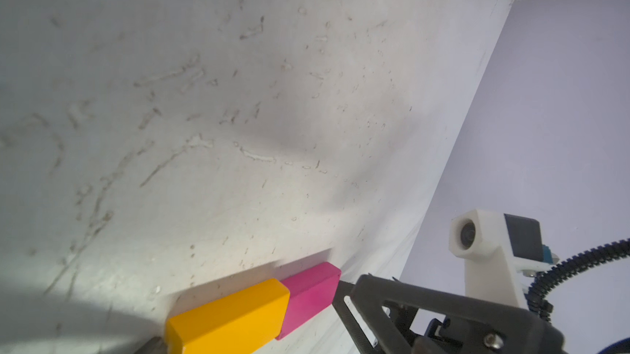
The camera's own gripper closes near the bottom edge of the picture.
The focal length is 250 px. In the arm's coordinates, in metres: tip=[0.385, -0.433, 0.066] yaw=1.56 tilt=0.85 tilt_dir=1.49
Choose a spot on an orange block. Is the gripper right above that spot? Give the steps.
Orange block: at (228, 333)
Spot straight below the gripper: (244, 308)
Error right in the picture ≈ -0.011 m
Error up in the picture ≈ -0.004 m
Picture right, in the arm's axes = (cos(yaw), sin(yaw)) = (cos(1.56), sin(1.56)) = (0.011, 1.000)
Picture up, in the arm's axes = (-sin(yaw), cos(yaw)) = (-1.000, 0.011)
Move = error right × picture right + error up × picture up = -0.011 × (0.011, 1.000) + (-0.004) × (-1.000, 0.011) = (0.004, -0.011) m
Goal = tip + move = (0.385, -0.433) + (0.004, -0.011) = (0.389, -0.444) m
Length of the move = √(0.004² + (-0.011)²) = 0.012 m
Lined up (within 0.02 m)? 0.012 < 0.02, so yes
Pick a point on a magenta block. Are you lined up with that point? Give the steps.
Magenta block: at (309, 295)
Spot straight below the gripper: (244, 308)
Error right in the picture ≈ 0.046 m
Error up in the picture ≈ -0.029 m, after correcting for the viewing angle (in raw pixels, the point is above the landing spot)
Picture right, in the arm's axes = (cos(yaw), sin(yaw)) = (cos(1.56), sin(1.56)) = (0.011, 1.000)
Picture up, in the arm's axes = (-sin(yaw), cos(yaw)) = (-1.000, 0.011)
Move = error right × picture right + error up × picture up = 0.046 × (0.011, 1.000) + (-0.029) × (-1.000, 0.011) = (0.030, 0.046) m
Goal = tip + move = (0.385, -0.433) + (0.030, 0.046) = (0.415, -0.387) m
Length of the move = √(0.030² + 0.046²) = 0.055 m
Lined up (within 0.02 m)? 0.055 ≥ 0.02, so no
